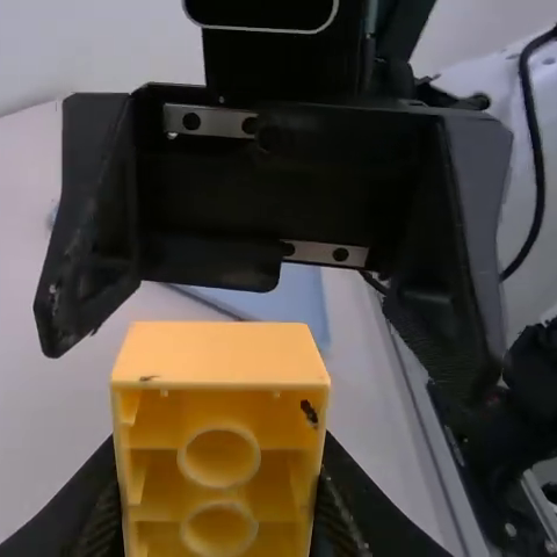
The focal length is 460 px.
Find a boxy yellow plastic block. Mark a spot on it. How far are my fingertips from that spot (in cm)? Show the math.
Where the fingertips would meet: pixel (217, 447), depth ~ 9.5 cm
Boxy yellow plastic block: pixel (219, 403), depth ~ 6.7 cm
Forward = object depth - fingertip depth = 6.7 - 9.5 = -2.8 cm
Right of the fingertips ~ 0.0 cm
Down from the fingertips ~ -1.7 cm
Total distance = sqrt(forward**2 + right**2 + down**2) = sqrt((-2.8)**2 + 0.0**2 + (-1.7)**2) = 3.3 cm
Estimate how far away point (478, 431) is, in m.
0.450
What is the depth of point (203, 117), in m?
0.144
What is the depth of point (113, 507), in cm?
6.9
